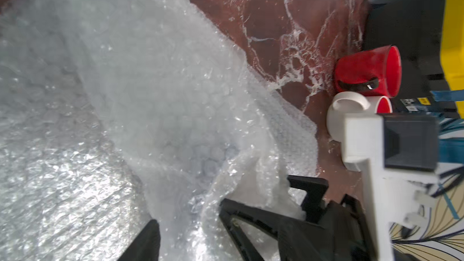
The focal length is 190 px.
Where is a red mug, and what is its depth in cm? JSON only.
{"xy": [367, 71], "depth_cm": 33.8}
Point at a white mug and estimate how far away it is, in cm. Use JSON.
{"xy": [350, 101], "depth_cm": 34.2}
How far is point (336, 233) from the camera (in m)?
0.124
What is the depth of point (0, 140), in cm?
13.2
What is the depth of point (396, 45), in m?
0.401
